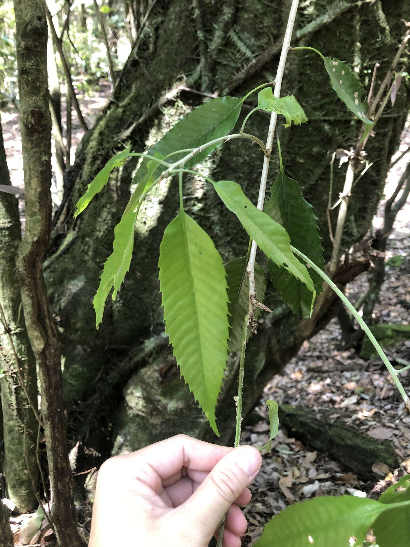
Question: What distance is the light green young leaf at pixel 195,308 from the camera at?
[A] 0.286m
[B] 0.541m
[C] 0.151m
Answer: A

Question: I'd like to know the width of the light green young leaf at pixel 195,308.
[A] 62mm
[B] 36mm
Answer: B

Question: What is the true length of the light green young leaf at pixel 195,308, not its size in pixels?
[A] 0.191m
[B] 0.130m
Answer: B

